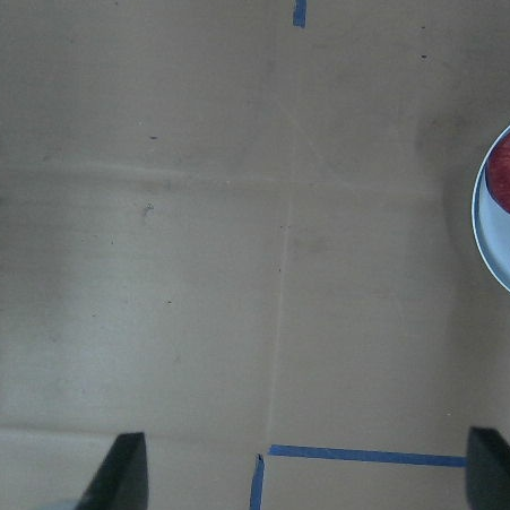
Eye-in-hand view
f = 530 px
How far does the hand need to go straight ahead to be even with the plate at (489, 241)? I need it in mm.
303 millimetres
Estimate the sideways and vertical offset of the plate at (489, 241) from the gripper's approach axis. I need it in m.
right by 0.182 metres, up by 0.035 metres
